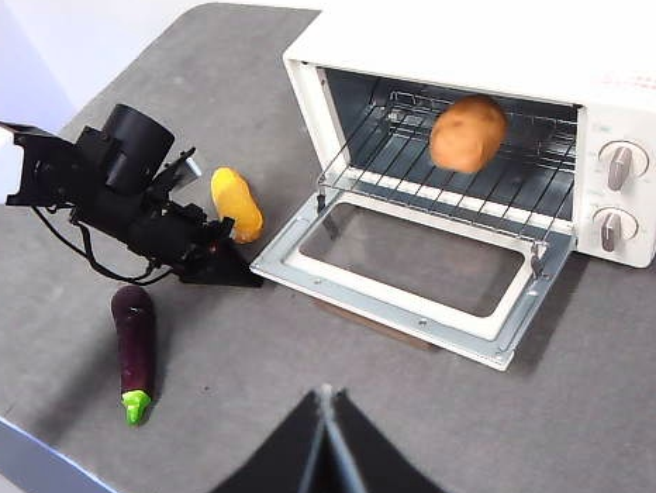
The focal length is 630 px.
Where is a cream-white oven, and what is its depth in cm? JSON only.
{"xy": [531, 31], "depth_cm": 54.4}
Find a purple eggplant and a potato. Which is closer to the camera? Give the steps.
Purple eggplant: at (134, 348), depth ≈ 66.4 cm
Potato: at (470, 134), depth ≈ 58.6 cm
Comparison: 58.6 < 66.4
Closer: potato
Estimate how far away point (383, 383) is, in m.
0.609
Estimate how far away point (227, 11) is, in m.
1.133
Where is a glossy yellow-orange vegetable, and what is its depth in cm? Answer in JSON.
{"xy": [237, 200], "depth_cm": 76.1}
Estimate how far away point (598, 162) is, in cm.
51.5
